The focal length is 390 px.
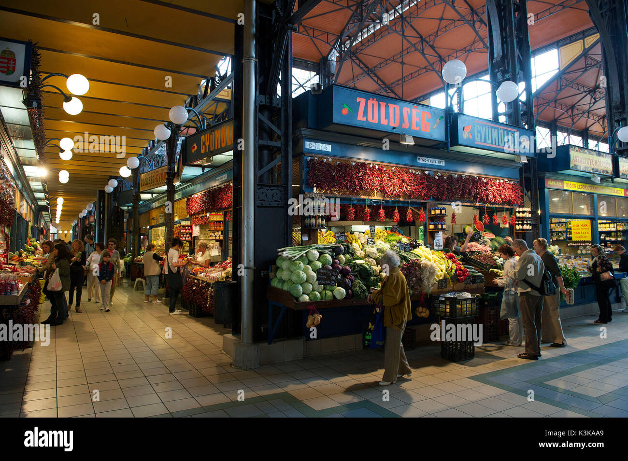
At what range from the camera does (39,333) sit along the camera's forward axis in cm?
776

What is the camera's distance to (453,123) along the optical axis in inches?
356

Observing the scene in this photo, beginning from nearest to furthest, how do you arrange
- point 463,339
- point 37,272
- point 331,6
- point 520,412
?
point 520,412 → point 463,339 → point 37,272 → point 331,6

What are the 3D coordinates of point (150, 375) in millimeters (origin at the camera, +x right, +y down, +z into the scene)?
(-2214, 1974, 5320)

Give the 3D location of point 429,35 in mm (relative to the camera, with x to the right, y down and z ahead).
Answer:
(6120, -10340, 20812)

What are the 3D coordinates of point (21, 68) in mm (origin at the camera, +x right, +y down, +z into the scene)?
(-4199, -2323, 5625)

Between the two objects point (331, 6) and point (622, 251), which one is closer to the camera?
point (622, 251)

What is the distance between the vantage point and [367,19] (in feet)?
63.4

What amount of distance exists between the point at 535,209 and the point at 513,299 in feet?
18.0

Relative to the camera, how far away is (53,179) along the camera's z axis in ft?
62.7

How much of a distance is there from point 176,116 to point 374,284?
17.3 ft

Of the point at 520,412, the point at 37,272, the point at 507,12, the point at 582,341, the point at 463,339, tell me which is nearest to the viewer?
the point at 520,412

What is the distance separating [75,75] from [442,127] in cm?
717

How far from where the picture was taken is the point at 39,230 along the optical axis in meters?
27.0

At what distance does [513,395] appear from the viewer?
4574 mm

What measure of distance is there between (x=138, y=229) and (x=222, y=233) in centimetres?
829

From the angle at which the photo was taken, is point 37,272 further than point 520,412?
Yes

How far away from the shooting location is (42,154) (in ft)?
34.1

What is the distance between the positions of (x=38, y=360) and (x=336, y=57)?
2080cm

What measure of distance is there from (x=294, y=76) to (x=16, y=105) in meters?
18.4

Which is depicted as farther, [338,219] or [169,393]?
[338,219]

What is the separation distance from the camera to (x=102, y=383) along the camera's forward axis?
503 centimetres

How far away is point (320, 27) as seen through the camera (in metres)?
20.0
